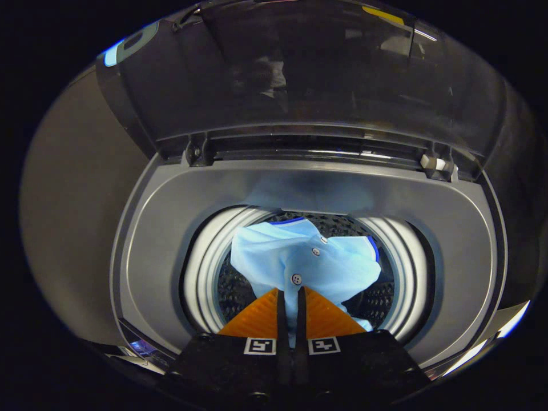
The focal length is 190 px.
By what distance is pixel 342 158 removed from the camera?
0.473 ft

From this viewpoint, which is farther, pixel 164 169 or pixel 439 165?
pixel 164 169

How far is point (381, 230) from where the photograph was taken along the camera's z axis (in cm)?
16.9

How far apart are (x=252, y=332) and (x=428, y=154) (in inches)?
7.89

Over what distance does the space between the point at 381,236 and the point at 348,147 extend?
0.11 meters

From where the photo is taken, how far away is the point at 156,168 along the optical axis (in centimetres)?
17.9

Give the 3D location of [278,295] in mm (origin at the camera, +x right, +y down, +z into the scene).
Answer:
(2, 77, 125)

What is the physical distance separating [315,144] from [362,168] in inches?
1.84

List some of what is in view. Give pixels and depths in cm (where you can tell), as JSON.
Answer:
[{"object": "small square black-and-white marker", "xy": [260, 346], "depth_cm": 6.0}, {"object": "light-blue shirt", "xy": [303, 264]}, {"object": "drum", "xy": [234, 289]}]

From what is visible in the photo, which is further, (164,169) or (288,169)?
(164,169)

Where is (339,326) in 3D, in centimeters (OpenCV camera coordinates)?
(3.4, 7.6, 7.7)

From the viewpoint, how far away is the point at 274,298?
0.12 m

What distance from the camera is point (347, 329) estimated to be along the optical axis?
0.07 meters

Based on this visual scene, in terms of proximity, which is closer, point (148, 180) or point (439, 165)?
point (439, 165)

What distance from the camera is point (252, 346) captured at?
5.9 cm

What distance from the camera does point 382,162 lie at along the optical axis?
0.14m

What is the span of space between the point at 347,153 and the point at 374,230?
93 millimetres

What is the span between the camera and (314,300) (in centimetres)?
11.1
